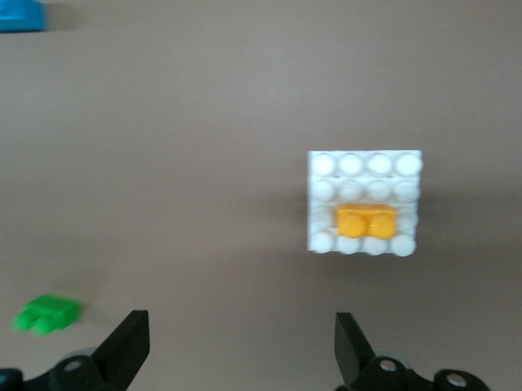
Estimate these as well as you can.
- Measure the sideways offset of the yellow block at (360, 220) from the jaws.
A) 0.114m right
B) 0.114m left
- A) 0.114m right
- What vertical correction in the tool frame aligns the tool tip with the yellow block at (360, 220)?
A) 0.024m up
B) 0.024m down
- A) 0.024m up
